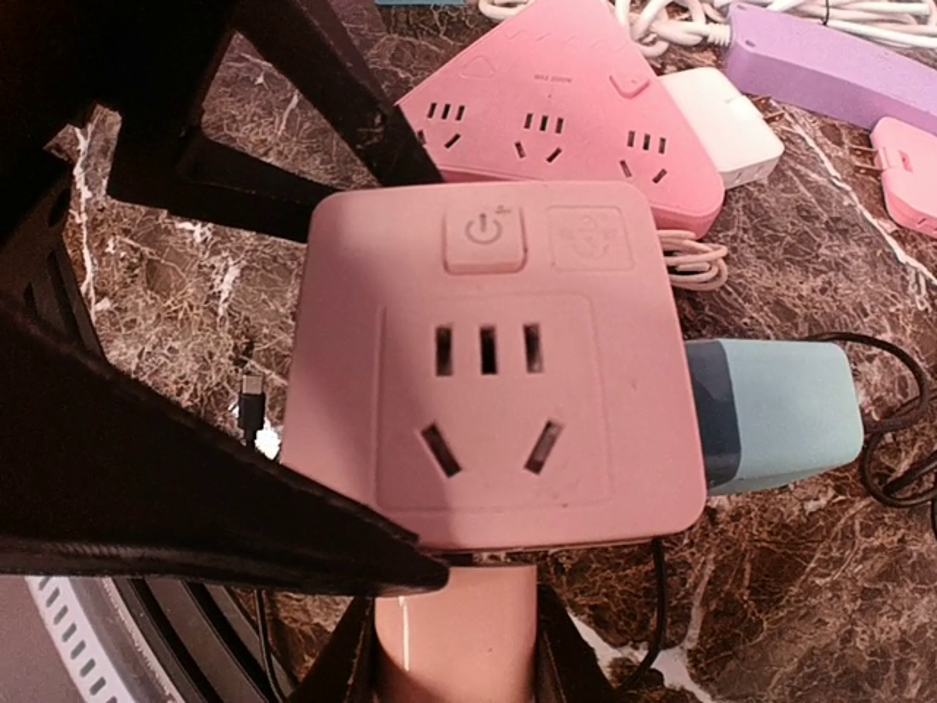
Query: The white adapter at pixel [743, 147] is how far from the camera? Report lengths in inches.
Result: Approximately 7 inches.
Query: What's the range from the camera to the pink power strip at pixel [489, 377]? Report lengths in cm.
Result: About 7 centimeters from the camera.
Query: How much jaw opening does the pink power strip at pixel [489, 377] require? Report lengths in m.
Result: About 0.06 meters.
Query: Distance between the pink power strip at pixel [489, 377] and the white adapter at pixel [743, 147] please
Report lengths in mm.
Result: About 198 millimeters apart.
